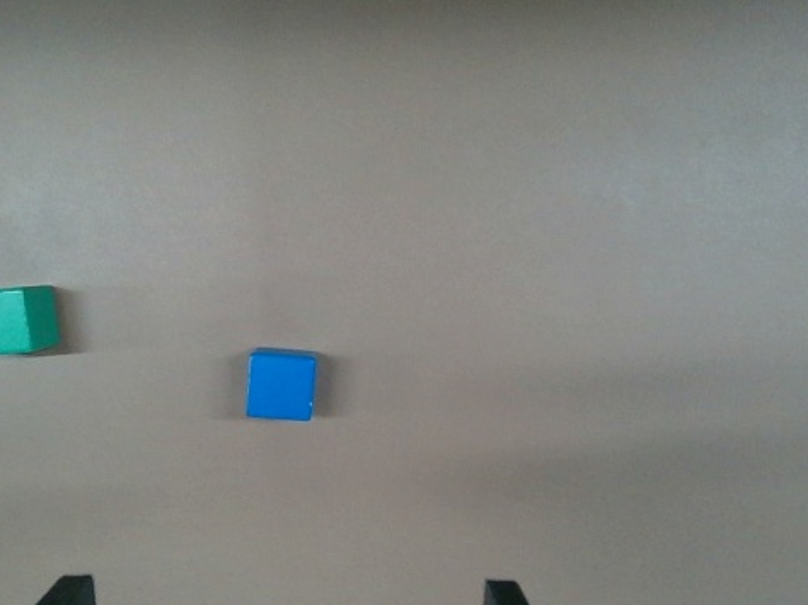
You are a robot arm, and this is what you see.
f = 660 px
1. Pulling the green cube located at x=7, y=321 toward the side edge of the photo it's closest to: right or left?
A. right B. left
B
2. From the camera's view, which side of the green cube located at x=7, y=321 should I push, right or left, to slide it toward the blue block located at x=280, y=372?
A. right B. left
B
